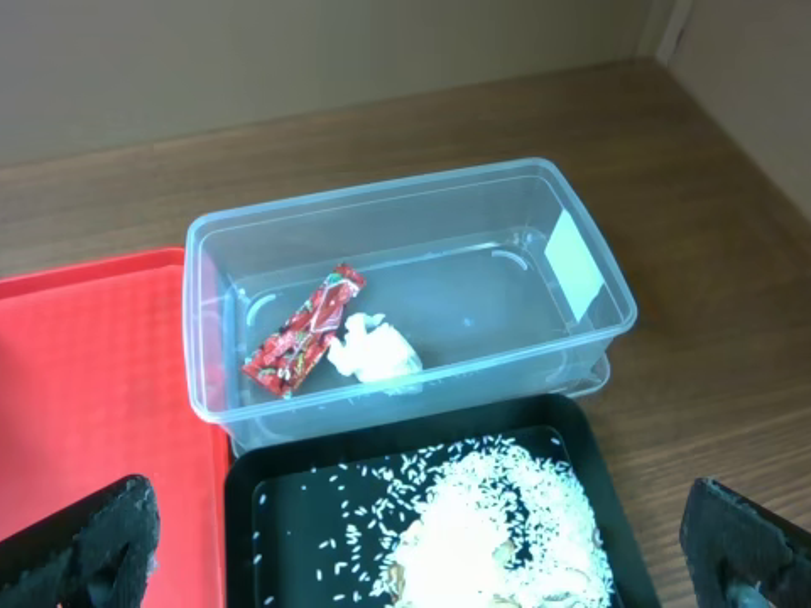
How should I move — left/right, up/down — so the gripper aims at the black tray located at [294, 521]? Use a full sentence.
In the wrist camera view, aligning the jaws with the black tray takes a move of 9.3 centimeters to the left and 24.3 centimeters down.
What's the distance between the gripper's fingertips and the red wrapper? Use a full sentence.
From the fingertips, the distance to the red wrapper comes to 38.1 centimeters.
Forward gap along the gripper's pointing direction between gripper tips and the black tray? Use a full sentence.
Counting only the direction the gripper points, the black tray is ahead of the jaw tips by 22.7 centimeters.
